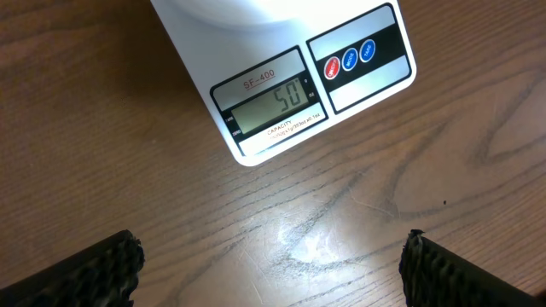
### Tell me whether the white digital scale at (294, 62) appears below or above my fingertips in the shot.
above

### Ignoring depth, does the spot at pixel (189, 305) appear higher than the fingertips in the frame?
no

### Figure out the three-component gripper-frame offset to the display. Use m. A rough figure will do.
right 0.01 / up 0.02 / forward 0.12

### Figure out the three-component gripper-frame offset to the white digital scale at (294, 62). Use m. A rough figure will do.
right 0.01 / up 0.05 / forward 0.12

